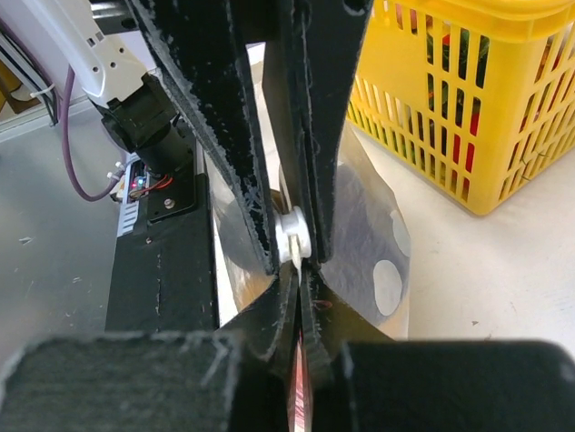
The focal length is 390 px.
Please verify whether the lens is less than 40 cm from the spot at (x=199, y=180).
Nope

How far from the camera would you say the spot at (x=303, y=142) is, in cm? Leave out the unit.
10.1

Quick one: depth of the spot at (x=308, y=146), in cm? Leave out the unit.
10.1

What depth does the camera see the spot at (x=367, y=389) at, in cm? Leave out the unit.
3.0

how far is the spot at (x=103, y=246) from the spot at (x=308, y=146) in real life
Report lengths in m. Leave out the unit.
0.499

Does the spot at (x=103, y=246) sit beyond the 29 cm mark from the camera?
Yep

